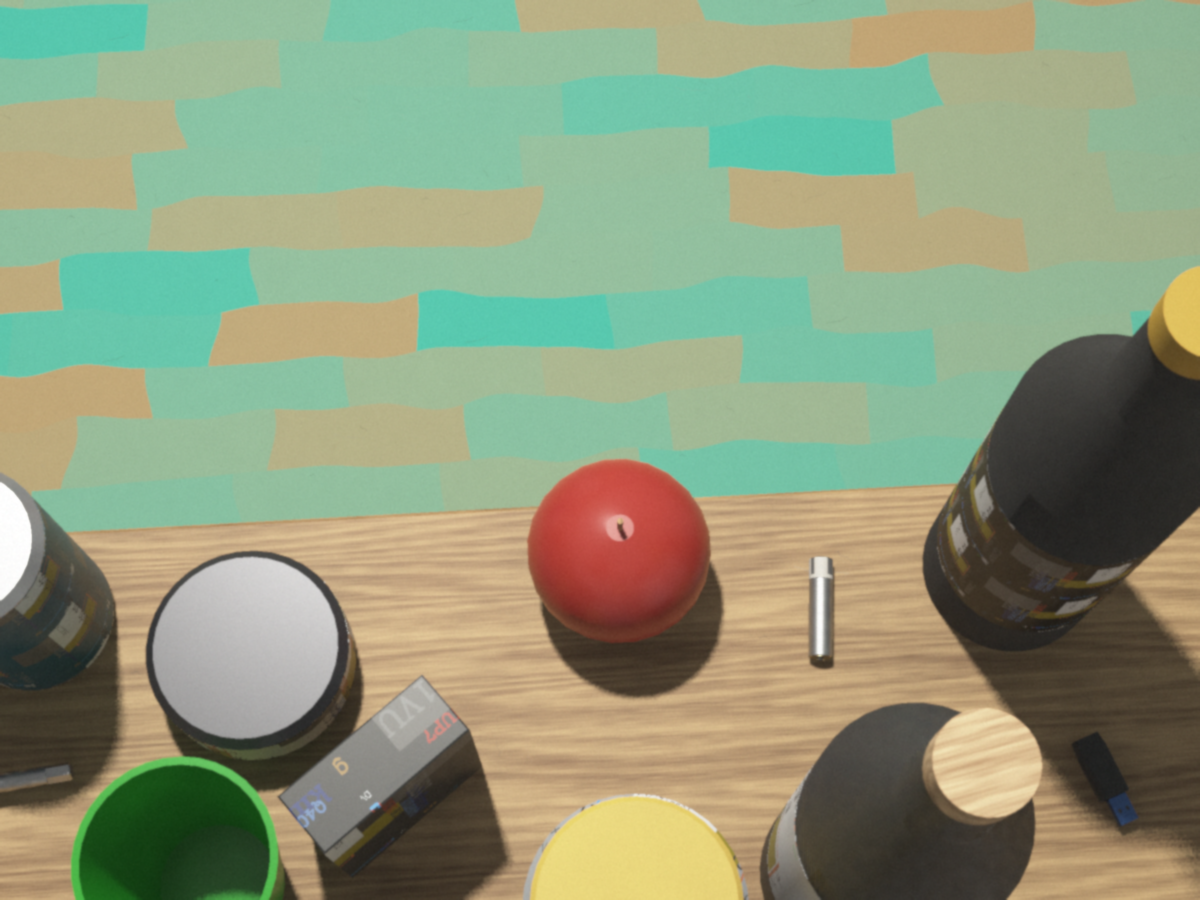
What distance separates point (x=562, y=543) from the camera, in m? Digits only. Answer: 0.800
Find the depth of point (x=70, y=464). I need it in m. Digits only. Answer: 1.617
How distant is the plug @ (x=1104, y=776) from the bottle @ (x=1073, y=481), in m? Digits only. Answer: 0.213
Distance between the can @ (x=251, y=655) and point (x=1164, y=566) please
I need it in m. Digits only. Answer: 0.399
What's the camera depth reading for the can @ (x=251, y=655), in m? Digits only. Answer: 0.816
